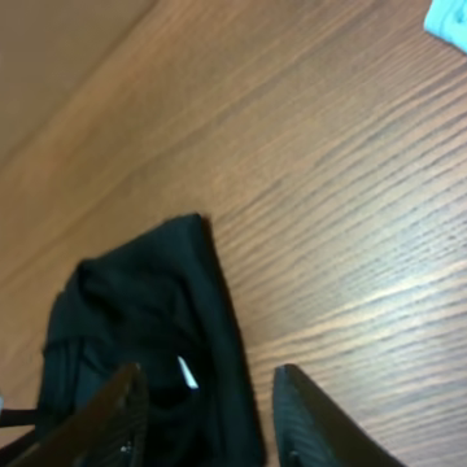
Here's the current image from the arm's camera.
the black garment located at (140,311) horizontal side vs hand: left
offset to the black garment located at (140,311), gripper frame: left by 68 mm, down by 172 mm, forward by 271 mm
